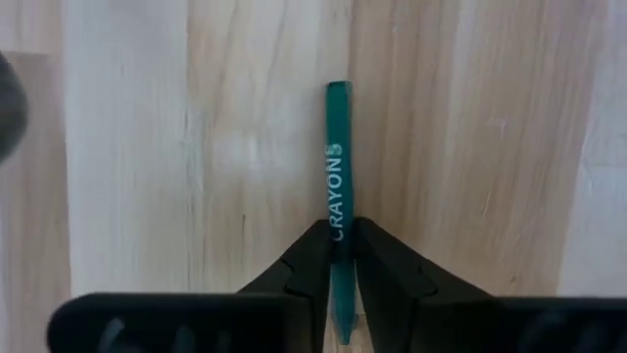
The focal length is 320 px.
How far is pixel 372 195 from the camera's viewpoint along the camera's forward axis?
9.7 cm

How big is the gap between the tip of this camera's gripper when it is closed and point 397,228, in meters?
0.02

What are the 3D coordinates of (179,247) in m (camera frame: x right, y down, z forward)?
(-0.044, 0.022, 0.102)

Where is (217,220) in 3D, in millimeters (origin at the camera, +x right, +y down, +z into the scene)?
(-31, 13, 100)

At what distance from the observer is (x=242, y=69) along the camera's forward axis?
0.298 ft

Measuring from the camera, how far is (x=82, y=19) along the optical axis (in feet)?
0.29

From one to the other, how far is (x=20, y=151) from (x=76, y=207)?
0.93 inches

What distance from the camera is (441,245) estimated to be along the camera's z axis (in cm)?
9.9

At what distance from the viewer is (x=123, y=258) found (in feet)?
0.34

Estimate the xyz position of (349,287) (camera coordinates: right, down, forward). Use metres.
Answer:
(0.010, 0.032, 0.095)

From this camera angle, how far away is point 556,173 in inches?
3.67

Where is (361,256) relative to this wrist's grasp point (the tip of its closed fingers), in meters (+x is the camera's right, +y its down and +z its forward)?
(0.003, 0.003, -0.019)

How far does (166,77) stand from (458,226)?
0.10m

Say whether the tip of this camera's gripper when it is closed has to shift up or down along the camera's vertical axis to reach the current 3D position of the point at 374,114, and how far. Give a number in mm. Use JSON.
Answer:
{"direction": "up", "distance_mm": 38}

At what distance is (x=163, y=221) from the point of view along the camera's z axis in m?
0.10

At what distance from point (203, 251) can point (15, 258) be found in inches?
2.53

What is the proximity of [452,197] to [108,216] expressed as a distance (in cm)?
10.8

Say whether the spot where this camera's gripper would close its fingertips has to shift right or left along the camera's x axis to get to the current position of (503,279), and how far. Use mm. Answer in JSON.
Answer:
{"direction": "right", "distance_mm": 49}

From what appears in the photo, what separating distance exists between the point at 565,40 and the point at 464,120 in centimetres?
3.4

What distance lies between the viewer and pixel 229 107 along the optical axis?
0.09 meters

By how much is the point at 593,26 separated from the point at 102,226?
6.14 inches

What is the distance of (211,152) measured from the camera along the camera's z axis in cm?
9.6
